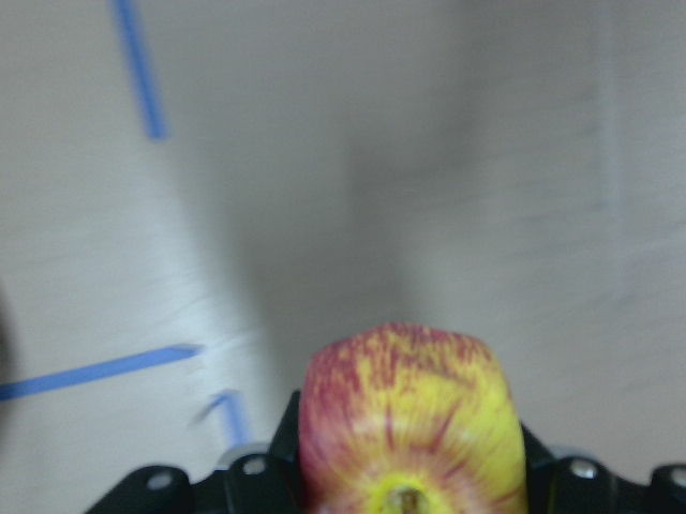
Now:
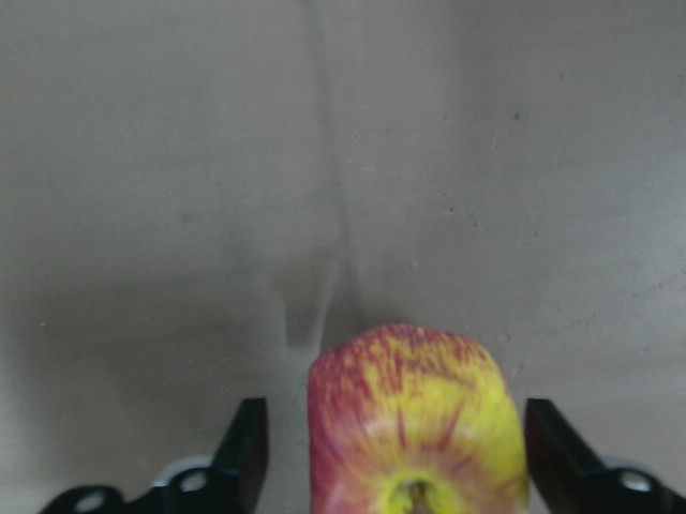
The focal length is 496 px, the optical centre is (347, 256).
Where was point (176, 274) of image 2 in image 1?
[436, 163]
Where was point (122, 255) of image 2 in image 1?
[405, 152]
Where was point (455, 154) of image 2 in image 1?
[605, 81]
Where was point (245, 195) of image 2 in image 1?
[480, 111]
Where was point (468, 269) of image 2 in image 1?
[612, 154]
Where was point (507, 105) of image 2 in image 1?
[637, 49]
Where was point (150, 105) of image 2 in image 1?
[427, 58]
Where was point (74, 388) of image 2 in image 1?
[371, 239]
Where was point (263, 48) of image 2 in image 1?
[494, 20]
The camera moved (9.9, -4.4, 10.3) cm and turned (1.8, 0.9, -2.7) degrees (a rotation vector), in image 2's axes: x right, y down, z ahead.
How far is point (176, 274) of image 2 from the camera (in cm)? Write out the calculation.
Same point in image 1: (436, 163)
Lens distortion: small
With the camera's turn undone = (436, 163) rotated by (-1.8, -0.9, 2.7) degrees = (431, 183)
Parallax in x = 431 - 176 = 255 px
Pixels from centre = 431 - 347 = 84 px
Depth = (focal length * move right - pixels from centre * move ahead) / parallax = (496 * 9.9 - 84 * 10.3) / 255 = (4910.4 - 865.2) / 255 = 4045.2 / 255 = 15.9 cm
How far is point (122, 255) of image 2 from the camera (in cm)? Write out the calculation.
Same point in image 1: (405, 152)
Lens distortion: small
With the camera's turn undone = (405, 152) rotated by (-1.8, -0.9, 2.7) degrees = (401, 171)
Parallax in x = 401 - 122 = 279 px
Pixels from centre = 401 - 347 = 54 px
Depth = (focal length * move right - pixels from centre * move ahead) / parallax = (496 * 9.9 - 54 * 10.3) / 279 = (4910.4 - 556.2) / 279 = 4354.2 / 279 = 15.6 cm
